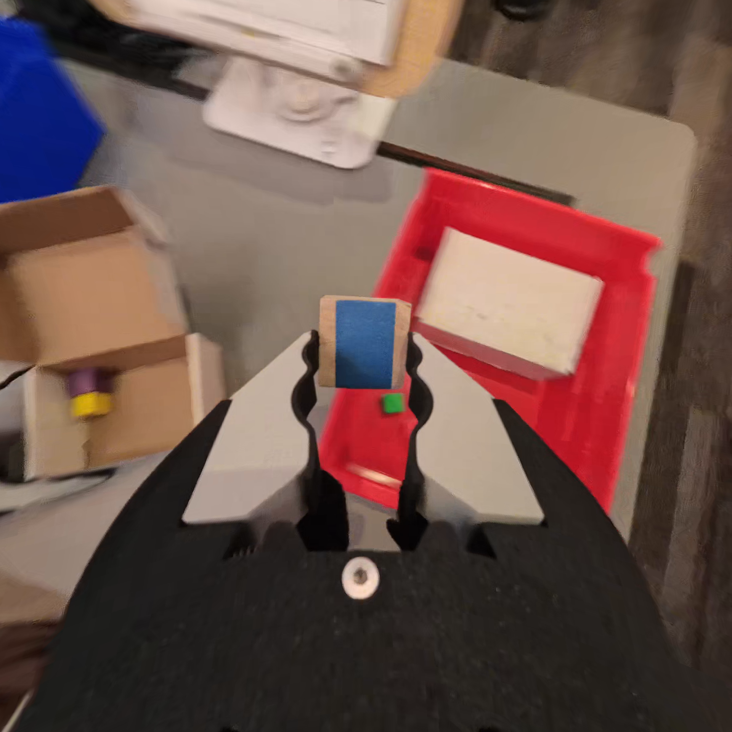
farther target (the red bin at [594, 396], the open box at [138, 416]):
The open box.
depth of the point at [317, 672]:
40 mm.
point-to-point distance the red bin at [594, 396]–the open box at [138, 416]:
449 mm.
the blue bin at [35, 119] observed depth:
323 mm.
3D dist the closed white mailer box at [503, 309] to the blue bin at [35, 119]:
524 mm.
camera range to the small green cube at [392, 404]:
317 mm.
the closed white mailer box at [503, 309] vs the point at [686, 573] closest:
The closed white mailer box at [503, 309].
